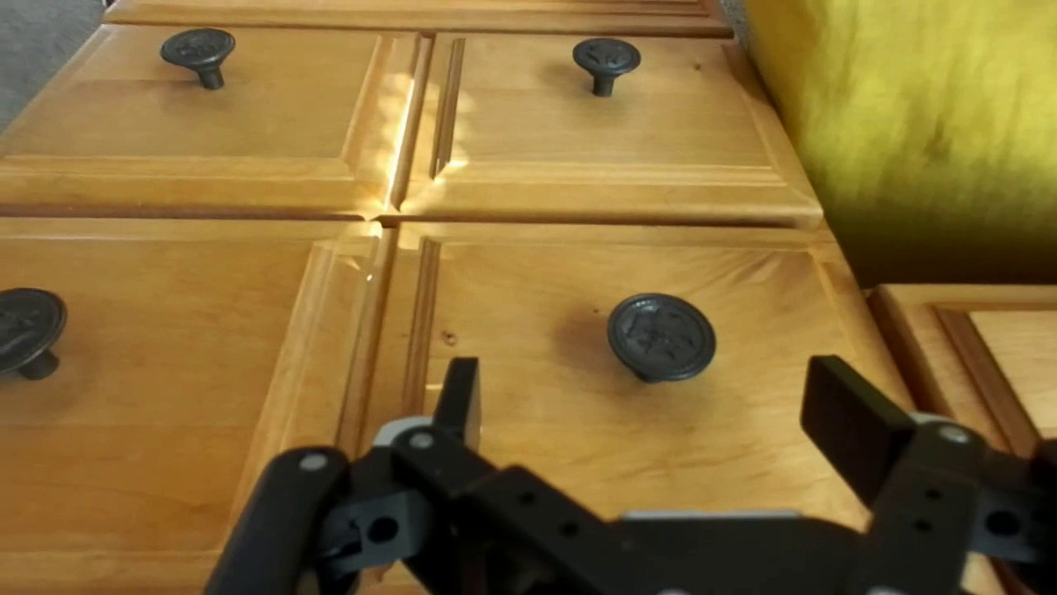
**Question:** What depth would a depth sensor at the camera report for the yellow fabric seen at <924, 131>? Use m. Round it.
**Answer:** 0.28 meters.

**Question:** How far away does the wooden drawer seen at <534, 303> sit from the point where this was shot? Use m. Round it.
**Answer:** 0.20 meters.

